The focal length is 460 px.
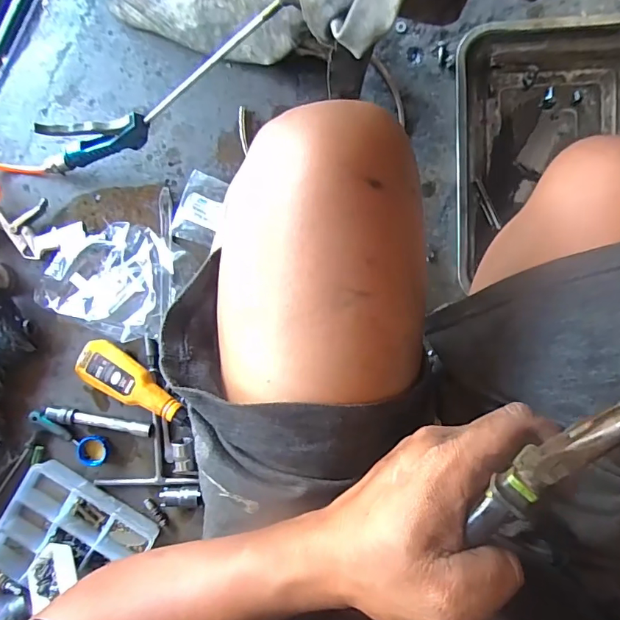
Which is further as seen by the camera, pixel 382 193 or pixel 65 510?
pixel 65 510

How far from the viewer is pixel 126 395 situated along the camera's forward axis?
1.993ft

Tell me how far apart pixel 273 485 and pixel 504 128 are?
57.2 cm

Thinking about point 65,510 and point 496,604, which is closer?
point 496,604

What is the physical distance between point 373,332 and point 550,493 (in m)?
0.17

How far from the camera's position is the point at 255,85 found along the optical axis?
64.4 centimetres

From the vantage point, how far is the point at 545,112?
24.84 inches

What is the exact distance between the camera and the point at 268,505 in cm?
29.3

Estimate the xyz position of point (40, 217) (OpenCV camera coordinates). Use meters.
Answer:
(-0.381, -0.128, 0.650)

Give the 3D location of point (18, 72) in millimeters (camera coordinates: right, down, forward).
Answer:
(-419, -338, 676)

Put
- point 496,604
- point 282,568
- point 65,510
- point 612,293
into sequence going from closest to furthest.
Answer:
point 496,604, point 282,568, point 612,293, point 65,510

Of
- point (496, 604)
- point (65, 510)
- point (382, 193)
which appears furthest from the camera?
point (65, 510)

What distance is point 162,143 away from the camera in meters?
0.66

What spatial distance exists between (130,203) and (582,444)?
647 millimetres

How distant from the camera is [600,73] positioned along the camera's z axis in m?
0.61

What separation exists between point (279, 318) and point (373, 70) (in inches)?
19.77

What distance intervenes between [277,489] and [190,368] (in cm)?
10.2

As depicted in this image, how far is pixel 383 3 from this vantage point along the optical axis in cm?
31.8

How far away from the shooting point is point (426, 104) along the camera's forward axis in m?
0.64

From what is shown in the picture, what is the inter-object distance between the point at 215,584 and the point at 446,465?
141mm

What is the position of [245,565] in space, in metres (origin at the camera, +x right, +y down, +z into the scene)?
(-0.034, 0.135, 0.229)

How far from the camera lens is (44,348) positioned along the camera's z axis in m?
0.65
